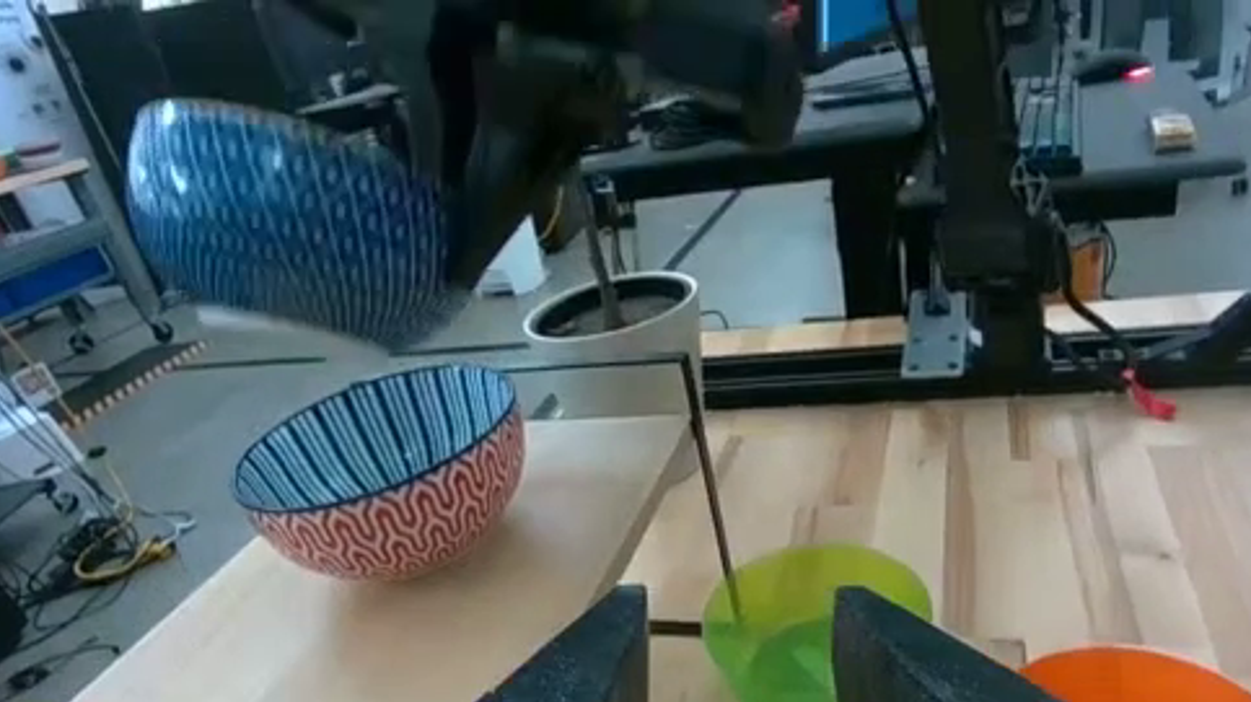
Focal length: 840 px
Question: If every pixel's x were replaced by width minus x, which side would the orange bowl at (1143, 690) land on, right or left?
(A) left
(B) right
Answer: (A)

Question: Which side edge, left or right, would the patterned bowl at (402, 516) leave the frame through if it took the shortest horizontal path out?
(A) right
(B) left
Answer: (B)

